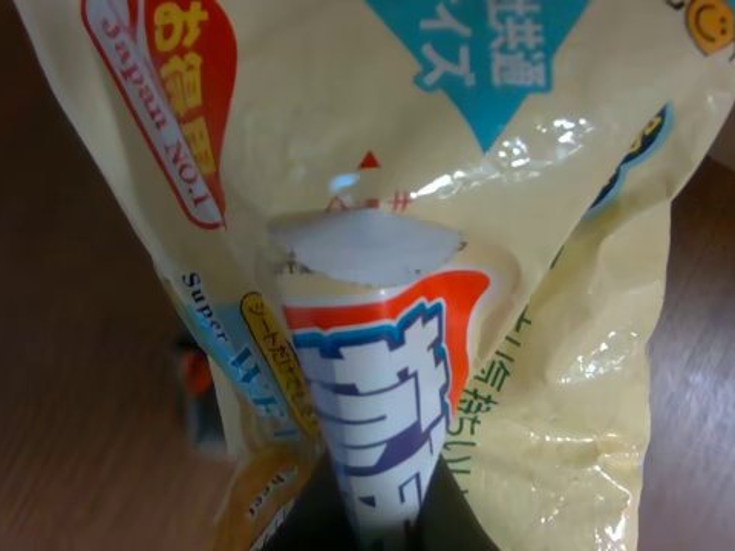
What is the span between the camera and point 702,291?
266 millimetres

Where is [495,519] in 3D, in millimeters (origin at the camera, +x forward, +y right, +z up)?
(108, 28, -54)

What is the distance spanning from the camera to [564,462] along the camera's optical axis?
111 mm

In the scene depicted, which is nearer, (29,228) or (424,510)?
(424,510)

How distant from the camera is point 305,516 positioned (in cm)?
6.2

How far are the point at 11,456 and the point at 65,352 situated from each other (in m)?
0.061

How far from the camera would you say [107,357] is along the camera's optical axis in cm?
26.3

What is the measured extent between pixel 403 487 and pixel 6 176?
0.960 feet

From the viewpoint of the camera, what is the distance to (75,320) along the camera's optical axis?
0.865 ft

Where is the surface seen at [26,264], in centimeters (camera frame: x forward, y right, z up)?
(26.4, -17.9, 0.6)

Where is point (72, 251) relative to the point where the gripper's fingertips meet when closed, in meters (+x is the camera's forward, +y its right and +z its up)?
(0.170, -0.158, 0.047)

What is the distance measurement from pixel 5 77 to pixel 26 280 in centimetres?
10.9

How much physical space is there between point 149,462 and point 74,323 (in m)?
0.083

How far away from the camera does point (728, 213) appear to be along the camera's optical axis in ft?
0.876

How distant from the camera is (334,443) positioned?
0.061 meters

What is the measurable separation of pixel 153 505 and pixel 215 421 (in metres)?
0.054

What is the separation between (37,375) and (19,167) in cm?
11.0

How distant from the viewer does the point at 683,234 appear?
266 mm

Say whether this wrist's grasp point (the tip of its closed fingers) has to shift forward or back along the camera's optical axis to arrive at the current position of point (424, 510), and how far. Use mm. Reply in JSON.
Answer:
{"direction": "back", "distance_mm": 30}

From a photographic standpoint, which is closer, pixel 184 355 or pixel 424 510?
pixel 424 510

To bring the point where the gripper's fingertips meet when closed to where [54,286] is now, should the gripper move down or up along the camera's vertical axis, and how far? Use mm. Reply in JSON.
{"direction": "up", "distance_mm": 28}

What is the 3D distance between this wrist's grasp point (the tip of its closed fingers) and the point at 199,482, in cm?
20.4

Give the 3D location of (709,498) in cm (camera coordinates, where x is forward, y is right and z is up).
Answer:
(26.5, 18.8, -12.2)

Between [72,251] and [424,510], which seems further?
[72,251]

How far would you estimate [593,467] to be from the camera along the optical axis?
111 millimetres
